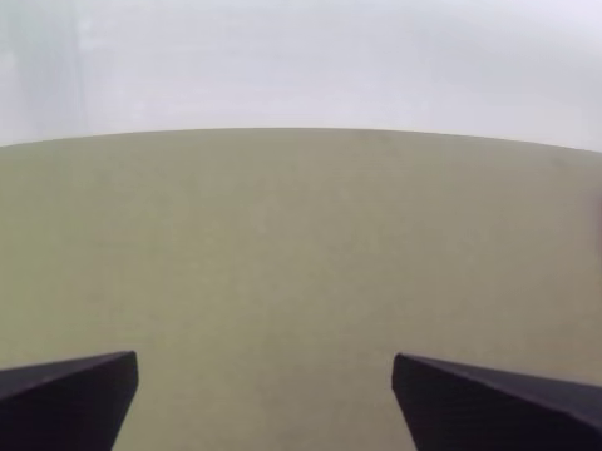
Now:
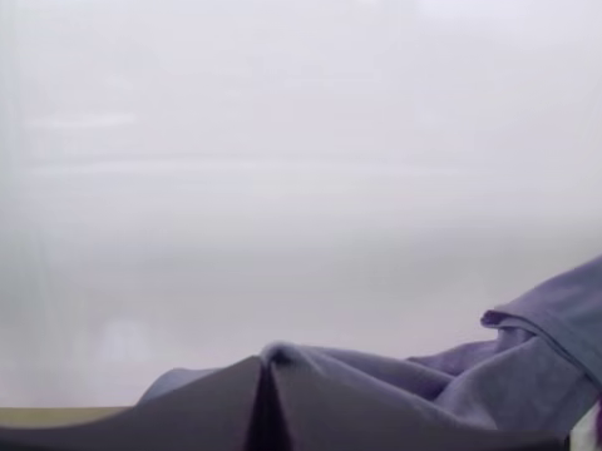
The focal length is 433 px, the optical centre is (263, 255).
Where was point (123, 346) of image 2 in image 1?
[158, 88]
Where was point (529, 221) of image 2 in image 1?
[574, 30]
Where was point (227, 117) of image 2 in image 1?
out of view
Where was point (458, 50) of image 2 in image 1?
out of view
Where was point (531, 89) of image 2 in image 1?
out of view
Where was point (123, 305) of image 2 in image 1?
[165, 35]
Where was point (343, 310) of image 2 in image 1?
[392, 71]
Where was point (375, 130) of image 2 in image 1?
out of view
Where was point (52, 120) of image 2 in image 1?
out of view
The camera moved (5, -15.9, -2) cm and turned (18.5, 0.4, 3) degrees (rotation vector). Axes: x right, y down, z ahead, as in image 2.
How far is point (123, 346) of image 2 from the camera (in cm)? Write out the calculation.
Same point in image 1: (158, 88)
Lens distortion: too large to triangulate
Estimated depth ≈ 56.8 cm
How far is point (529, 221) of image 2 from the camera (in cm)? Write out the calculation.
Same point in image 1: (574, 30)
Lens distortion: too large to triangulate
Estimated depth ≈ 61.6 cm
